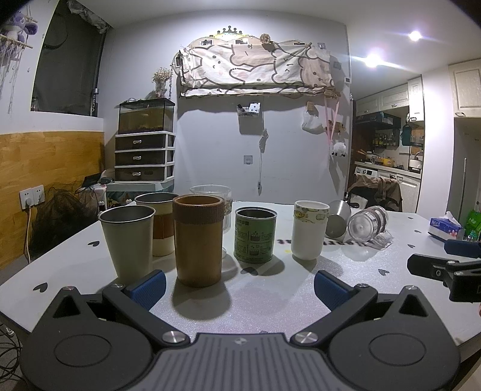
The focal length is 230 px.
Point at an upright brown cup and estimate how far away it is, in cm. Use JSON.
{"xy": [198, 241], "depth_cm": 29.1}
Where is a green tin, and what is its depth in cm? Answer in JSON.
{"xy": [255, 235], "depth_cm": 37.1}
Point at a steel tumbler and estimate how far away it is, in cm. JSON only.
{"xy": [128, 241], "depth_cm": 26.5}
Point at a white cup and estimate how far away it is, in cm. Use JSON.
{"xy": [310, 230], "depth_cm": 37.4}
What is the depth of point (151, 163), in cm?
115.1
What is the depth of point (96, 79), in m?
1.143
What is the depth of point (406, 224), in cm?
63.1
